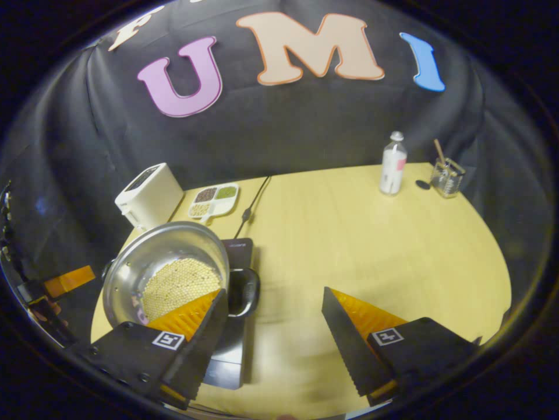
the pot @ x=164, y=269 depth (from camera) (cm) ... 28.6
the counter @ x=377, y=245 to the pot @ x=164, y=269 dist (cm) ... 43.2
pixel x=278, y=353-to-pixel x=248, y=97 depth gap (cm) ... 20.1
pixel x=303, y=318 distance from viewpoint (cm) ... 26.9
